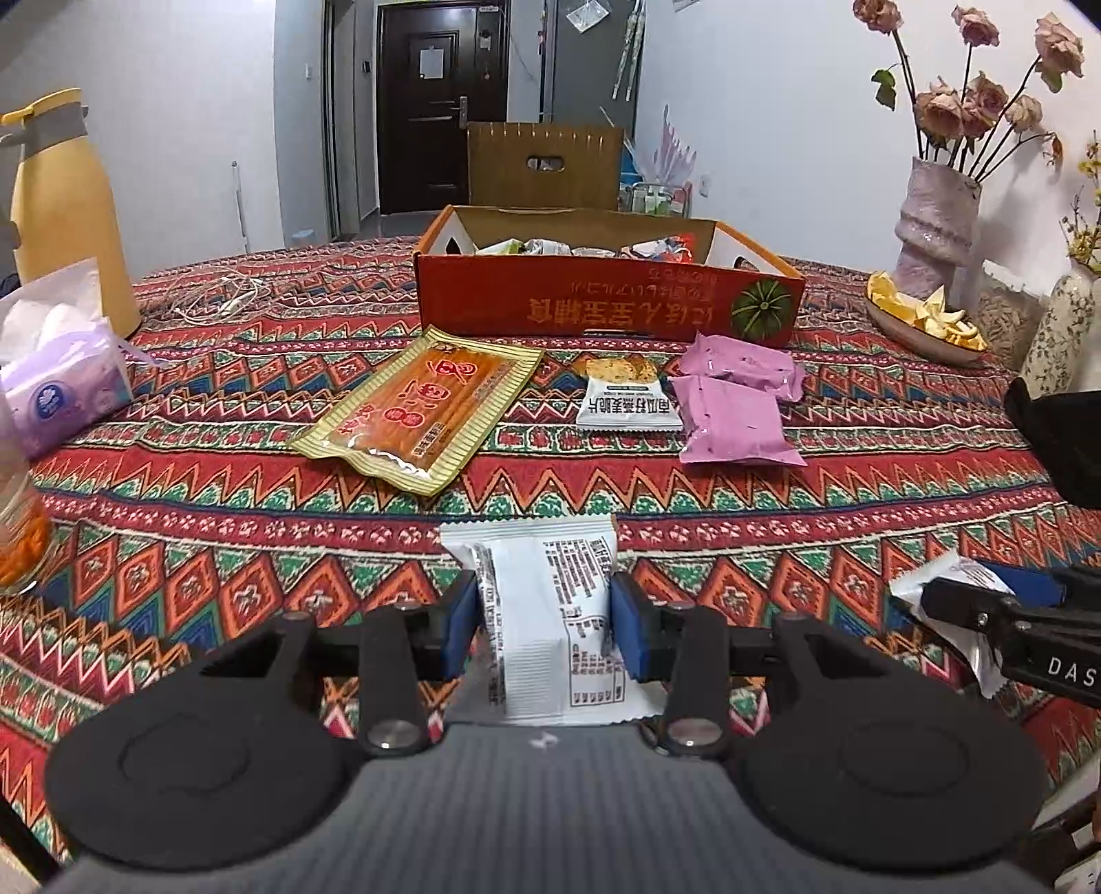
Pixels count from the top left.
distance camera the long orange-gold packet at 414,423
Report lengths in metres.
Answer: 0.29
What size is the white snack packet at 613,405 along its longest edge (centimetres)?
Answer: 6
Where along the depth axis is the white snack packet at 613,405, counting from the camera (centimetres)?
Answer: 30
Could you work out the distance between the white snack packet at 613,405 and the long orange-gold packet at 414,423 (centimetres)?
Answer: 12
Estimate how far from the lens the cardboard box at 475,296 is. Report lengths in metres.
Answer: 0.39
